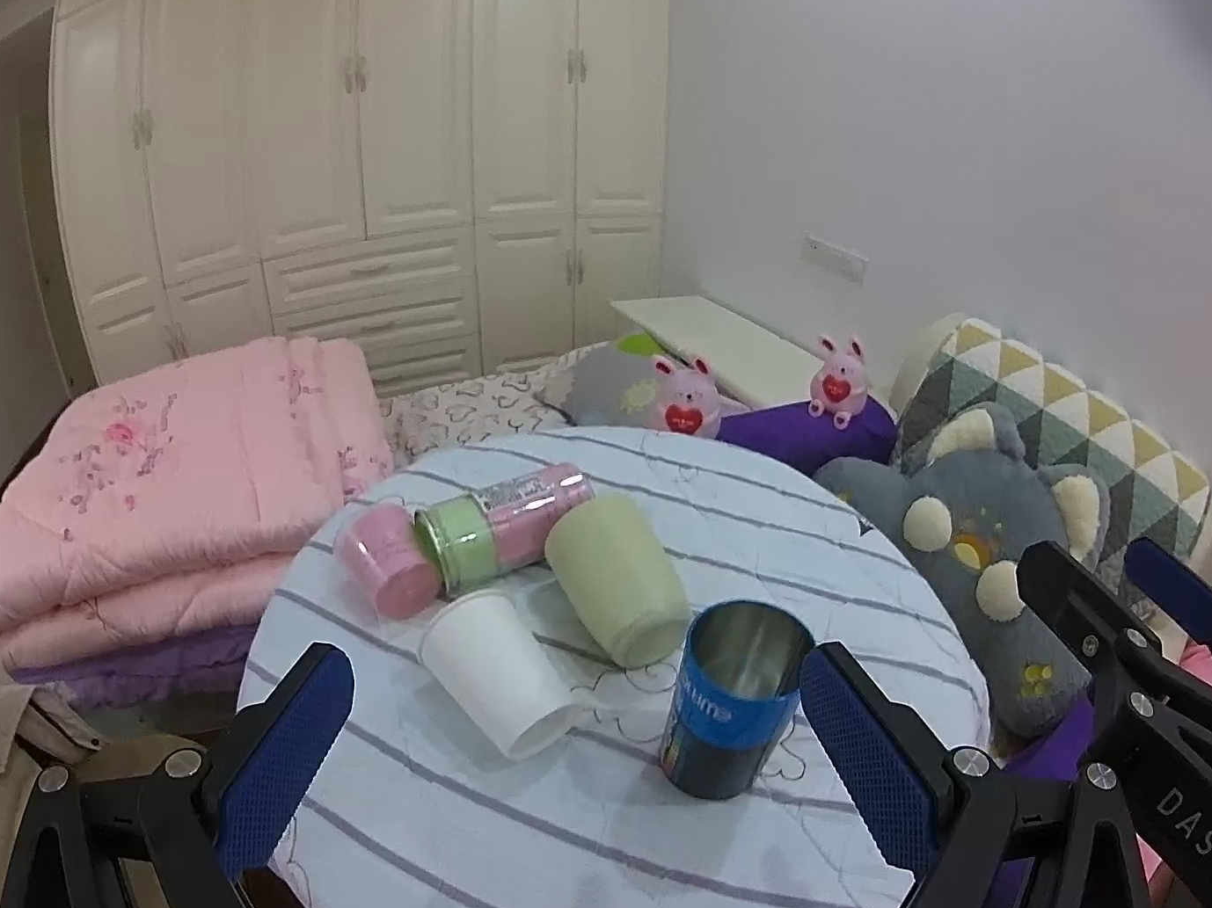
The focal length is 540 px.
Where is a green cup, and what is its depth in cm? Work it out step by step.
Location: (617, 580)
Opposite edges: (577, 506), (665, 659)
Size in pixels = sqrt((665 - 577)^2 + (659 - 506)^2) = 177 px
True size: about 12.1 cm
Depth = focal length * true size / size in pixels = 540 * 12.1 / 177 = 36.9 cm
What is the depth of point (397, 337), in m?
1.91
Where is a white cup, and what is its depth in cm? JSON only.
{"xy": [496, 676], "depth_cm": 28.7}
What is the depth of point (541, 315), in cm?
208.7
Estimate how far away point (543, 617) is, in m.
0.39
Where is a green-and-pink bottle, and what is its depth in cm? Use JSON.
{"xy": [496, 523], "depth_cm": 38.9}
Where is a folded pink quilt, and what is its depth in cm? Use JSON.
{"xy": [172, 485], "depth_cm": 77.4}
